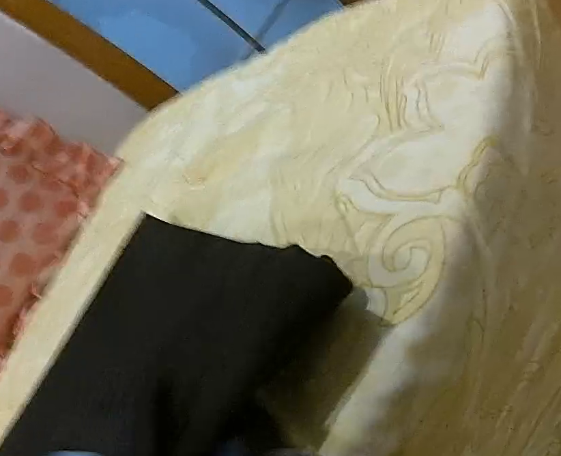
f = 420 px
Seen from the camera, point (230, 127) lies at a depth of 26.4 centimetres.
The distance from the camera to point (536, 325) is 13.9 centimetres.
Point (525, 408) sits 14.3 centimetres from the camera.
The range from the camera to point (278, 449) is 8.2 centimetres.
The distance from the camera to point (196, 416) is 9.6 centimetres.
From the viewpoint of this photo, point (38, 56) is 59.1 centimetres away.
